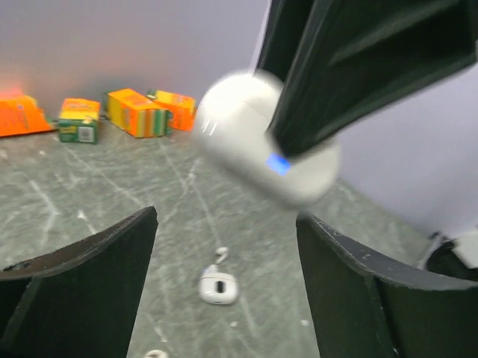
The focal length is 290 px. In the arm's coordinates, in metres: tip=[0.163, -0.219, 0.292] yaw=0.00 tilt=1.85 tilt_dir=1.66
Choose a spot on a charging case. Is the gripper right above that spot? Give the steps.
Charging case: pixel (236, 108)
Where the gripper would land: (226, 215)
Error right in the image ≈ -0.013 m (as if seen from straight overhead; perspective puts the point's pixel right of the landing spot)
Error up in the image ≈ -0.016 m (as if seen from straight overhead; perspective puts the point's pixel above the landing spot)
Image right, in the arm's axes = (cos(yaw), sin(yaw)) = (cos(0.00), sin(0.00)) = (1.000, 0.000)
Image up, in the arm's axes = (-sin(yaw), cos(yaw)) = (0.000, 1.000)
Move = error right · image right + error up · image up = -0.013 · (1.000, 0.000) + (-0.016) · (0.000, 1.000) = (-0.013, -0.016) m
Target = tip + move = (0.163, -0.219) + (-0.013, -0.016) = (0.150, -0.235) m
Distance to move = √((-0.013)² + (-0.016)²) = 0.021 m
Lined up (within 0.02 m)? 0.021 ≥ 0.02, so no
